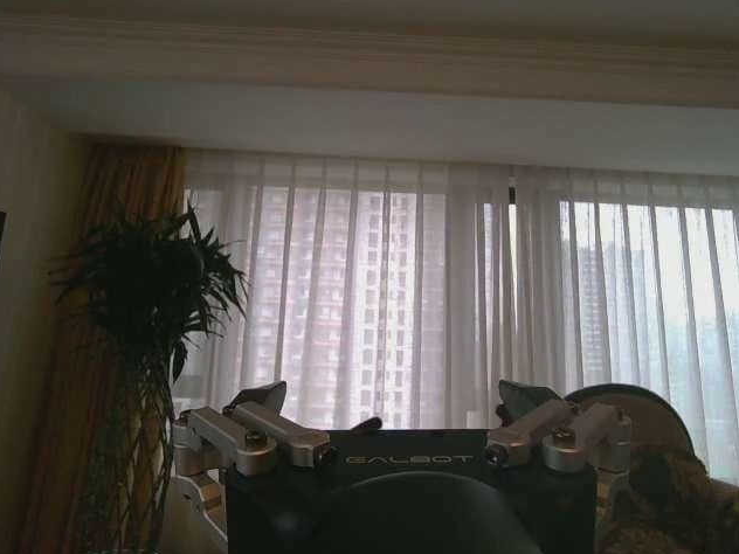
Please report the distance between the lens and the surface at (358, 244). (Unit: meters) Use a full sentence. From the viewpoint of this photo, the surface at (358, 244) is 2.72 m away.
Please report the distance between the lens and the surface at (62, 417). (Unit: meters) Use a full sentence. From the viewpoint of this photo, the surface at (62, 417) is 2.33 m away.
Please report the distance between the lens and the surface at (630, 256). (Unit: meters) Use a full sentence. From the viewpoint of this photo, the surface at (630, 256) is 2.78 m away.
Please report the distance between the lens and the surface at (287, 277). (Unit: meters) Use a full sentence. From the viewpoint of this photo, the surface at (287, 277) is 2.67 m away.
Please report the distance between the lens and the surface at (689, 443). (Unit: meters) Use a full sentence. From the viewpoint of this photo, the surface at (689, 443) is 1.89 m away.
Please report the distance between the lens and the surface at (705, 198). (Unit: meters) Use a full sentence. From the viewpoint of this photo, the surface at (705, 198) is 2.87 m away.
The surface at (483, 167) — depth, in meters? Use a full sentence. The surface at (483, 167) lies at roughly 2.86 m from the camera.
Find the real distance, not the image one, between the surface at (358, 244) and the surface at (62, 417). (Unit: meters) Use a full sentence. The Euclidean distance from the surface at (358, 244) to the surface at (62, 417) measures 1.80 m.
